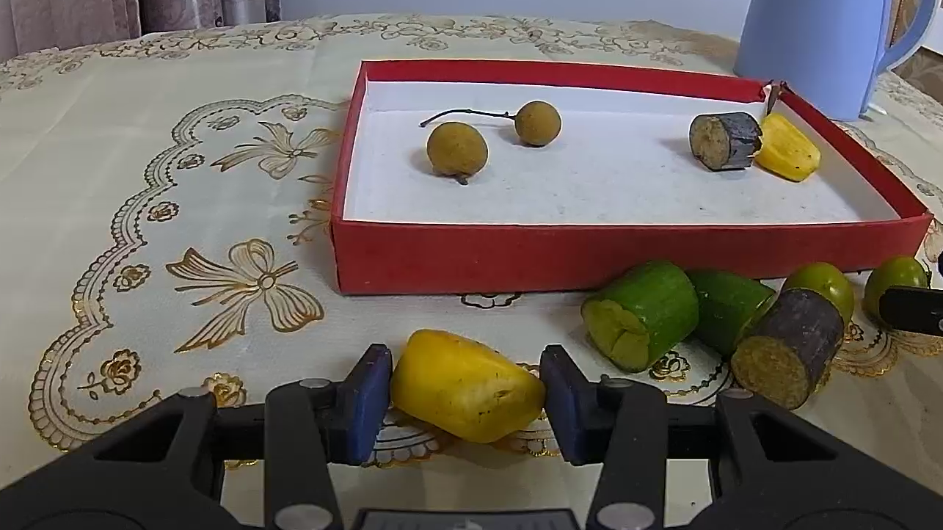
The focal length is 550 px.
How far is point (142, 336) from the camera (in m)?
0.18
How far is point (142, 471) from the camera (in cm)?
6.3
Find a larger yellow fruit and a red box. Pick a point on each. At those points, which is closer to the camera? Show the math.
Larger yellow fruit: pixel (448, 381), depth ≈ 14.0 cm
Red box: pixel (382, 255), depth ≈ 20.0 cm
Depths: 14.0 < 20.0
Answer: larger yellow fruit
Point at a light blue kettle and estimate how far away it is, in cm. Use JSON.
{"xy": [819, 13], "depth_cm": 41.1}
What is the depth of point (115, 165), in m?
0.29
